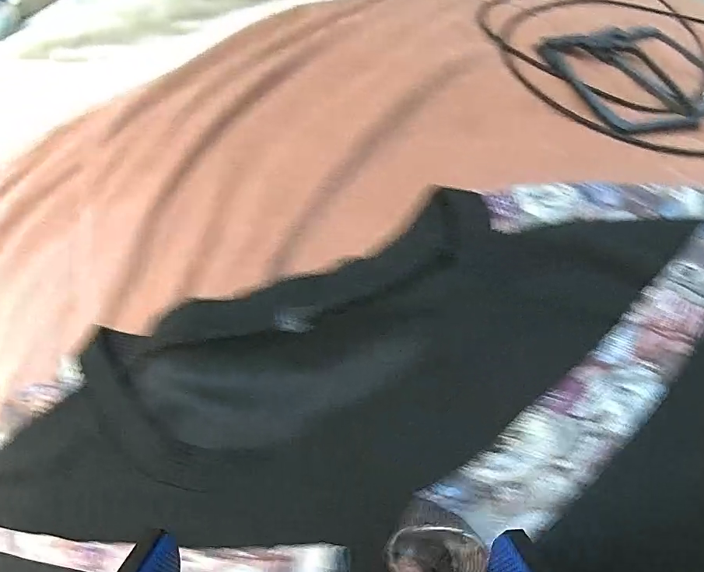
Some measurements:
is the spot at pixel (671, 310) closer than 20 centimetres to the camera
yes
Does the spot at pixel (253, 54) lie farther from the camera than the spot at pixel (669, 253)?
yes
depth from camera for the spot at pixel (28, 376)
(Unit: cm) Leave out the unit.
21.2
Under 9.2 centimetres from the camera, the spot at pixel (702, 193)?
no
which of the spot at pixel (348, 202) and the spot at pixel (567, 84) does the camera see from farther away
spot at pixel (567, 84)
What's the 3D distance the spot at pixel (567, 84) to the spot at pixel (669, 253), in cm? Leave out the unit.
16.7
